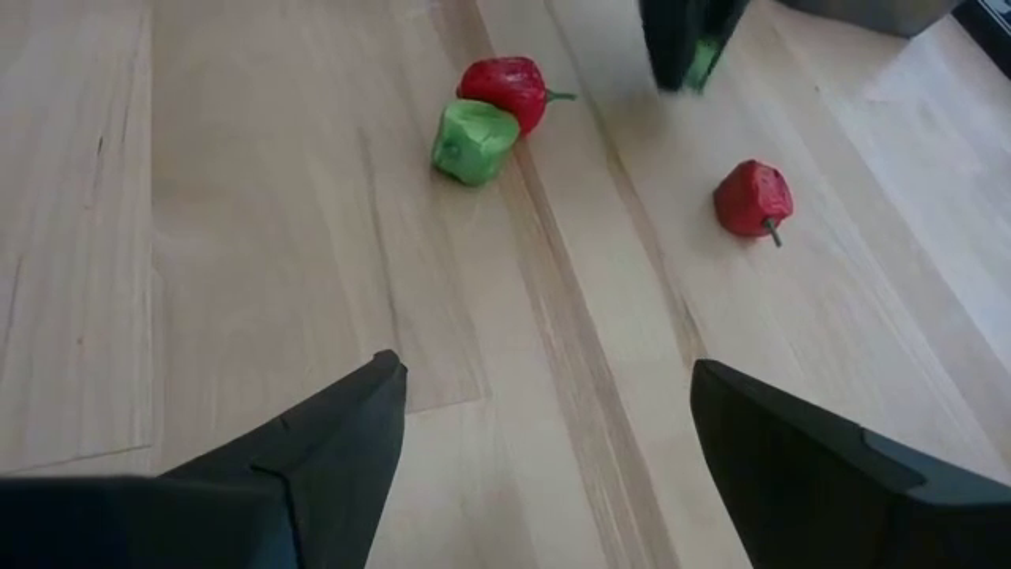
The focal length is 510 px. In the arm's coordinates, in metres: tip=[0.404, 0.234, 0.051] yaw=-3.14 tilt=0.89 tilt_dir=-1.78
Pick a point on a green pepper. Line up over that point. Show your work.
Green pepper: pixel (479, 128)
Going straight down, the gripper lands at: (493, 437)
Gap right in the picture ≈ -0.014 m
Gap up in the picture ≈ 0.106 m
Picture right, in the arm's axes = (cos(yaw), sin(yaw)) = (cos(-3.14), sin(-3.14)) = (-1.000, -0.002)
Picture up, in the arm's axes = (-sin(yaw), cos(yaw)) = (0.002, -1.000)
Move = gap right × picture right + gap up × picture up = -0.014 × (-1.000, -0.002) + 0.106 × (0.002, -1.000) = (0.014, -0.106) m
New position = tip + move = (0.404, 0.234) + (0.014, -0.106) = (0.418, 0.128) m
Length of the move = √(0.014² + (-0.106)²) = 0.107 m
Already lined up (within 0.02 m)? 0.107 ≥ 0.02, so no
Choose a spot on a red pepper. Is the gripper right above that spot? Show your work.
Red pepper: pixel (503, 81)
Going straight down, the gripper lands at: (493, 437)
Gap right in the picture ≈ -0.005 m
Gap up in the picture ≈ 0.136 m
Picture right, in the arm's axes = (cos(yaw), sin(yaw)) = (cos(-3.14), sin(-3.14)) = (-1.000, -0.002)
Picture up, in the arm's axes = (-sin(yaw), cos(yaw)) = (0.002, -1.000)
Move = gap right × picture right + gap up × picture up = -0.005 × (-1.000, -0.002) + 0.136 × (0.002, -1.000) = (0.005, -0.136) m
New position = tip + move = (0.404, 0.234) + (0.005, -0.136) = (0.409, 0.098) m
Length of the move = √(0.005² + (-0.136)²) = 0.136 m
Lined up (within 0.02 m)? 0.136 ≥ 0.02, so no
